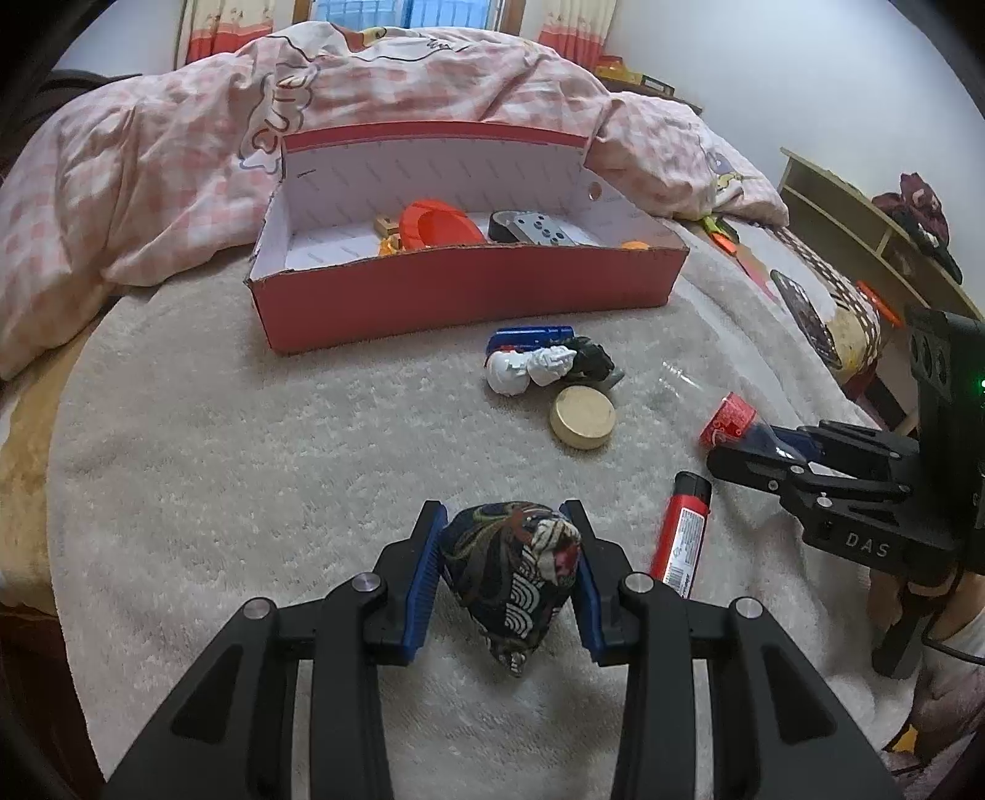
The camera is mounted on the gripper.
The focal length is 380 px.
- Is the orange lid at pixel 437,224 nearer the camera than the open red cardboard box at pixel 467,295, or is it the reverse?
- the open red cardboard box
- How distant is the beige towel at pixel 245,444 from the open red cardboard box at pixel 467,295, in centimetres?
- approx. 13.5cm
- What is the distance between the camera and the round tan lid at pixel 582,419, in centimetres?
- approx. 16.8cm
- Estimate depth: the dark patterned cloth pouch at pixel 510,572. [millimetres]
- approx. 82mm
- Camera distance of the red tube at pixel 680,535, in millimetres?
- approx. 139mm
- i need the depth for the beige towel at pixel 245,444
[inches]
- approx. 5.6in
